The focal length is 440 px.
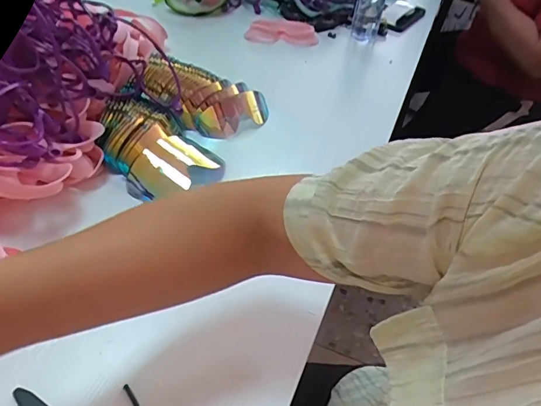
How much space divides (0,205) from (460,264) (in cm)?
47.7

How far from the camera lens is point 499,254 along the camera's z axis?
21.8 cm

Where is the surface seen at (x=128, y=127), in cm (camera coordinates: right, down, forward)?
(-18.6, -9.9, 57.9)

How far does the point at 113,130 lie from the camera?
585 millimetres

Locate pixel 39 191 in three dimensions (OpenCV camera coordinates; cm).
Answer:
(-25.1, -1.3, 48.0)

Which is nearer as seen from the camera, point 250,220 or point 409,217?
point 409,217

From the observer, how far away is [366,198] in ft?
0.918

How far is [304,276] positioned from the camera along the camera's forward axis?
34.8 centimetres

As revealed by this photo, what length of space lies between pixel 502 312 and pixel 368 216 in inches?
3.48

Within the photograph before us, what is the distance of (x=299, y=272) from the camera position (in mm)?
347

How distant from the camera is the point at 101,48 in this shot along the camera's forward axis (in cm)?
60.3

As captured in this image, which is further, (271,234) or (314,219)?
(271,234)

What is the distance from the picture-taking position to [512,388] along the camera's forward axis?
21.8 cm

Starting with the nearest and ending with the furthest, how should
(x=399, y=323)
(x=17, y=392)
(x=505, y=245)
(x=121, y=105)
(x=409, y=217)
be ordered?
1. (x=505, y=245)
2. (x=409, y=217)
3. (x=399, y=323)
4. (x=17, y=392)
5. (x=121, y=105)

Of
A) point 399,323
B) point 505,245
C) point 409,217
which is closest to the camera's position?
point 505,245

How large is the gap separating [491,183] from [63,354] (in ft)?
1.226

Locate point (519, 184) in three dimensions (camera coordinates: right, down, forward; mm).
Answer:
(121, -9, 215)

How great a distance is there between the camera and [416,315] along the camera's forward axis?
28.1 centimetres

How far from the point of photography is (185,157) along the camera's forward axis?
59.4cm

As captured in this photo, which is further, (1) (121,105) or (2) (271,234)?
(1) (121,105)

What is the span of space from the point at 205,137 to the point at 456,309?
46.8cm

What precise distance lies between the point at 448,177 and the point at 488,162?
0.073 ft

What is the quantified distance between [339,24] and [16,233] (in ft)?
2.562
